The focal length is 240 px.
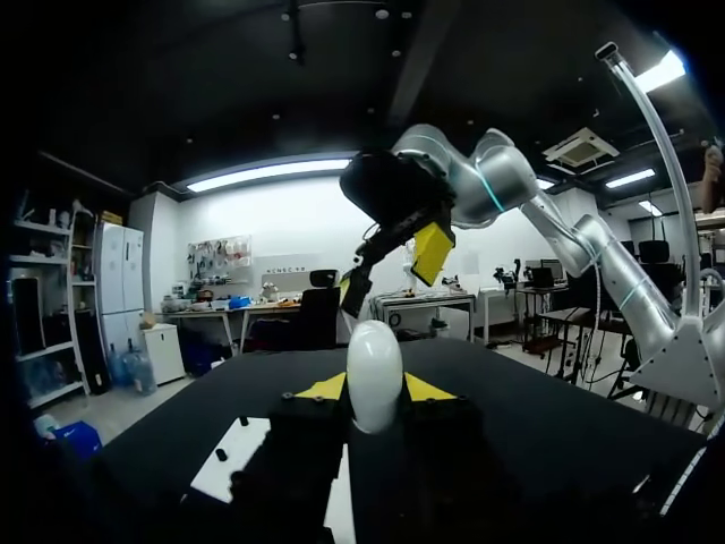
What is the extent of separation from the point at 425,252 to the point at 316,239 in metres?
3.046

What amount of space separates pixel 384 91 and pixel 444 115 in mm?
953

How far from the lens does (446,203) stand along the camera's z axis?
19.8 cm

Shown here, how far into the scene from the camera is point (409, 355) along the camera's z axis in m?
0.574

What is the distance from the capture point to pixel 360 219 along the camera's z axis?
3099mm

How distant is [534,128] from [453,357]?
4.042 metres

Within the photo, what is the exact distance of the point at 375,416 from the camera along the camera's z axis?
0.328ft

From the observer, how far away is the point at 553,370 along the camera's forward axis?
70.54 inches

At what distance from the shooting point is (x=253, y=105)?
2.041 m

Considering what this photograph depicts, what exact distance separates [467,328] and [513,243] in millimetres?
1643

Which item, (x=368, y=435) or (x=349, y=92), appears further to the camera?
(x=349, y=92)

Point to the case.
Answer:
(374, 375)

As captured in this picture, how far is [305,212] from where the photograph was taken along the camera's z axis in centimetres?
302.3

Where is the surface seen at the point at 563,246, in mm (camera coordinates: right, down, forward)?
(475, -101, 476)

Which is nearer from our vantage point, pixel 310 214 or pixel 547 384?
pixel 547 384

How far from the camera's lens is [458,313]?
3040 millimetres

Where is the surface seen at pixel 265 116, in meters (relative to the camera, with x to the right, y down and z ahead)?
(-1.485, -2.213, 2.279)
